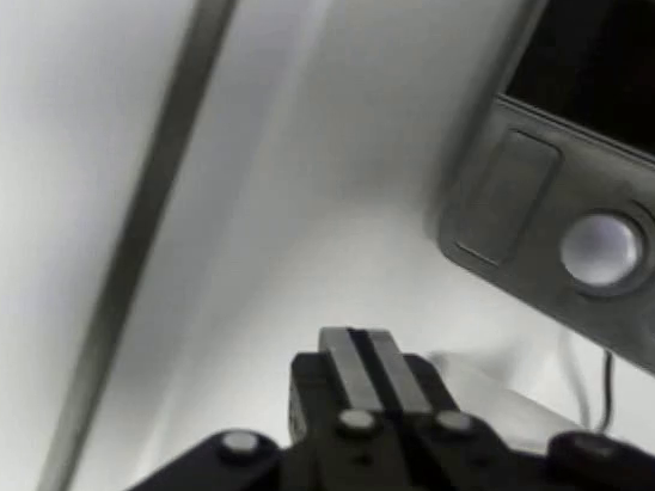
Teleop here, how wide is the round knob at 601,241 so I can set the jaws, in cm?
3.4
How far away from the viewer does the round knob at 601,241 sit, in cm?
37.2
